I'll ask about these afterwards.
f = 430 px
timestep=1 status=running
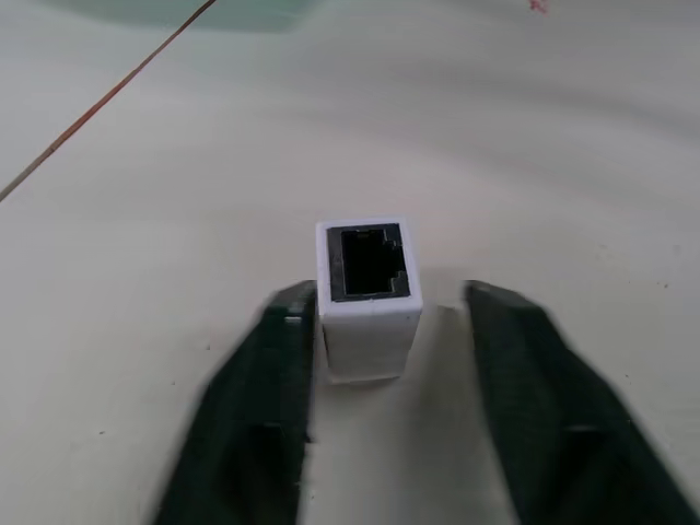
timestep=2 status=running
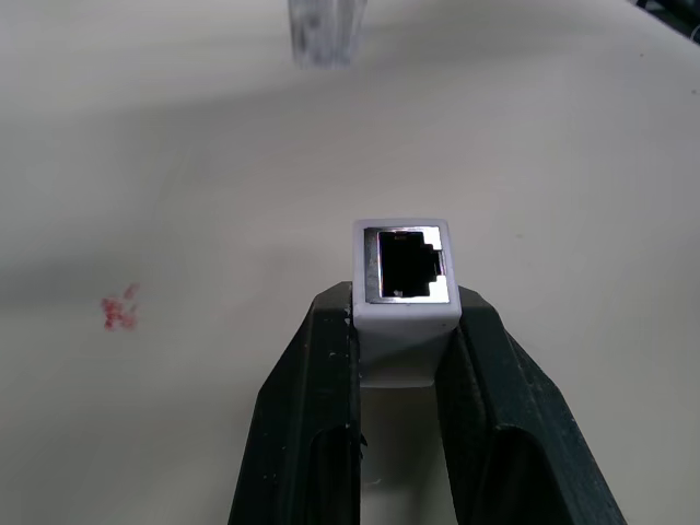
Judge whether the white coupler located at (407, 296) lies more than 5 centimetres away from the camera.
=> Yes.
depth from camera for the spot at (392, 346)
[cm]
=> Roughly 8.0 centimetres.
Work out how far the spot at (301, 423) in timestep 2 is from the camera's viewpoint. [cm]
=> Roughly 6.0 centimetres.
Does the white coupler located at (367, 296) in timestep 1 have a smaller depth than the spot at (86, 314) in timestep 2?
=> Yes.
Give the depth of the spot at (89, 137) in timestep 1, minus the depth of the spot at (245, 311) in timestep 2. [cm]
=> 3.5 centimetres.
